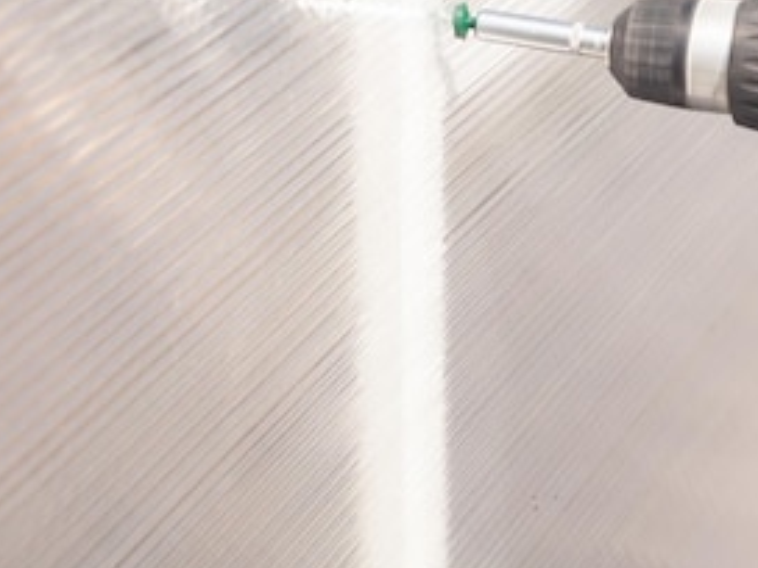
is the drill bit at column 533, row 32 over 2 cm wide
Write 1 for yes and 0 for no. 0
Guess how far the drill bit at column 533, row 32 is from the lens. around 0.903 m
